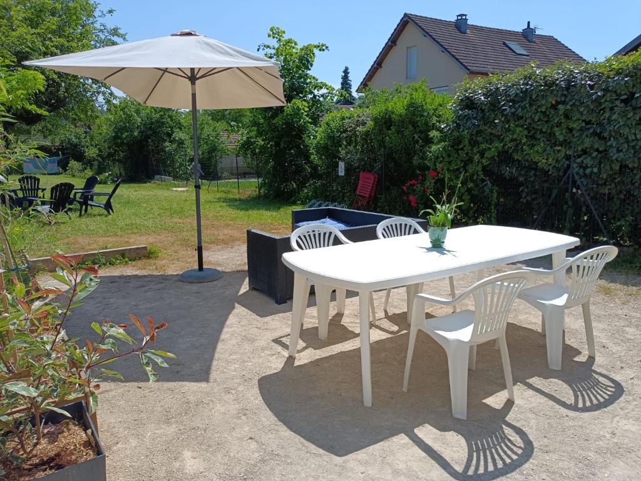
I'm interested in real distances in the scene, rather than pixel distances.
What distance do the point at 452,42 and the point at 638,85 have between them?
14309 millimetres

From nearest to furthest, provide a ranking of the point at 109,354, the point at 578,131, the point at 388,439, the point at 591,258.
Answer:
the point at 388,439
the point at 109,354
the point at 591,258
the point at 578,131

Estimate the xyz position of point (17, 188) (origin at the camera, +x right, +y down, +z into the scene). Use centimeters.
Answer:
(-639, -110, 1002)

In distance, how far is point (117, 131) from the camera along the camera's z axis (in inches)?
841

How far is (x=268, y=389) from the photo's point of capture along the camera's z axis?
2990mm

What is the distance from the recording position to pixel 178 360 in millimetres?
3387

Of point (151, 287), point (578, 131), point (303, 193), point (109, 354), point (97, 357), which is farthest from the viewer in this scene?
point (303, 193)

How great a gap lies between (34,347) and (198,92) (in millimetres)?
5451

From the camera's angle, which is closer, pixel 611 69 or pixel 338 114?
pixel 611 69

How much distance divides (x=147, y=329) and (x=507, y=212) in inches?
227

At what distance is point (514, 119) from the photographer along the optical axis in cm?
697

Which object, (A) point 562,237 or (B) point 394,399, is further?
(A) point 562,237

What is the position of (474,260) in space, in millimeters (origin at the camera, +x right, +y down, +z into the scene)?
(1032, 137, 3191)

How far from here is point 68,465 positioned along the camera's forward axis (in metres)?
1.81

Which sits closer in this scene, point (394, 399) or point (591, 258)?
point (394, 399)

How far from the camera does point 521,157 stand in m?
7.01

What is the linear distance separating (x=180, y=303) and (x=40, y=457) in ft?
9.31

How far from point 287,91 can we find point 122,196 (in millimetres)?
5783

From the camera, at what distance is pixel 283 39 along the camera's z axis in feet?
41.9

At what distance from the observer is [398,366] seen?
131 inches

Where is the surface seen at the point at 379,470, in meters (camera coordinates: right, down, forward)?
(0.28, 1.07, 2.23)

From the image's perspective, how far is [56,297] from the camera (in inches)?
189

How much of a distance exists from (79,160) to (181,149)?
6.60 metres
